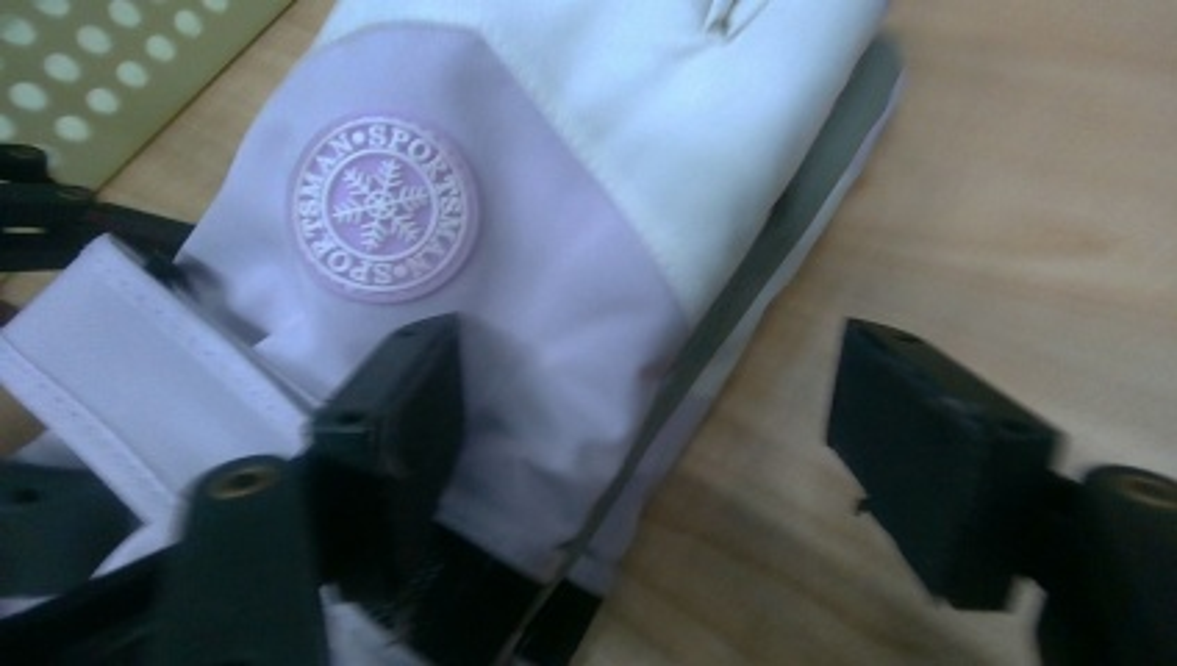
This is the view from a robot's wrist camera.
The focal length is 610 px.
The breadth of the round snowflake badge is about 1.3 inches.
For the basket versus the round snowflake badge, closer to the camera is the round snowflake badge.
